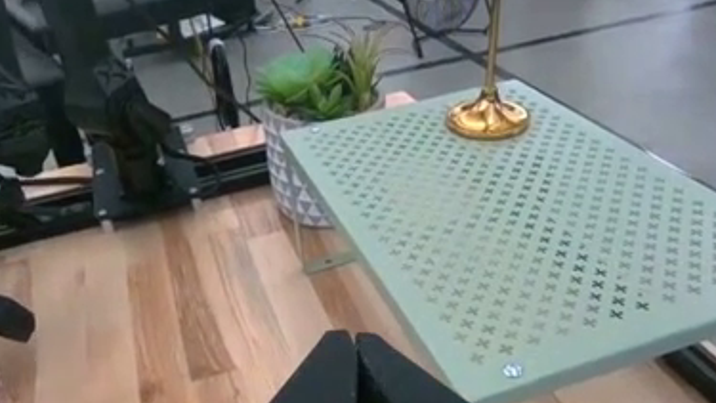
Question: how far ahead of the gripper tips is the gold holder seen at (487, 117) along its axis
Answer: ~40.3 cm

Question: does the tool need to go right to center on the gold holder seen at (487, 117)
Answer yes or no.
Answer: yes

